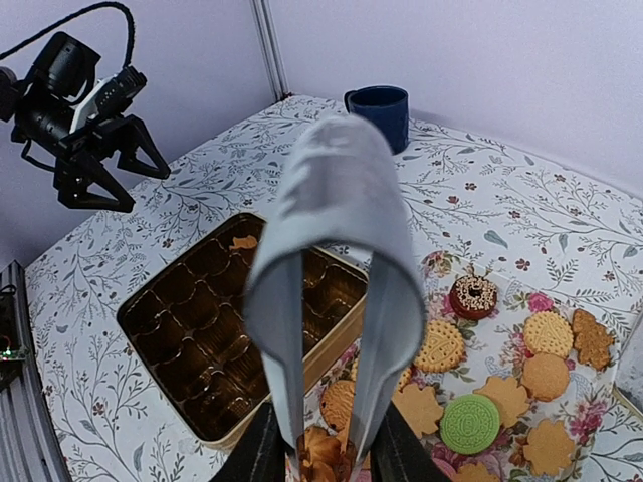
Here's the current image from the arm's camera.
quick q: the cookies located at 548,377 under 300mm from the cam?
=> Yes
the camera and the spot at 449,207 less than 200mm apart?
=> No
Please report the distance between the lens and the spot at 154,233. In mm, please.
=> Roughly 461mm
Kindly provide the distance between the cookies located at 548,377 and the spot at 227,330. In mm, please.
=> Roughly 267mm
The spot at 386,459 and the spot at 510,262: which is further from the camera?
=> The spot at 510,262
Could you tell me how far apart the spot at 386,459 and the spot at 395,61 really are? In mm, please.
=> Roughly 629mm
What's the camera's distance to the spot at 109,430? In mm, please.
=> Roughly 248mm
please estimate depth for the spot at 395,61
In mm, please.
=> Roughly 557mm
